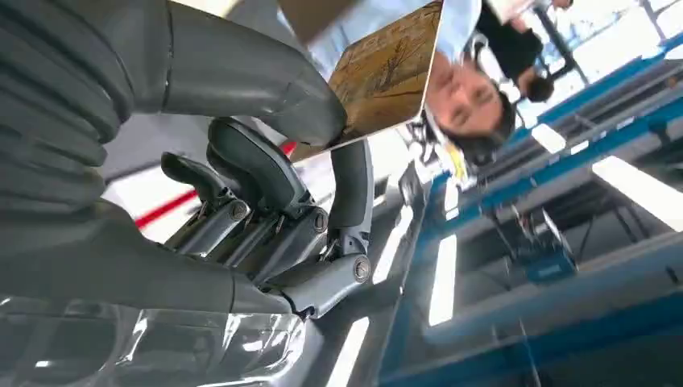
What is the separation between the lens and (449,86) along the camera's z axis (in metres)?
0.784

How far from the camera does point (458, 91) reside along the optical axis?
779mm

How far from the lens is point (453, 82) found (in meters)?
0.780

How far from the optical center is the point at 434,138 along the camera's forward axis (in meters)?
1.931

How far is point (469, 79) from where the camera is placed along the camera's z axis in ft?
2.541

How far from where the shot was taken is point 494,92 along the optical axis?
772 millimetres
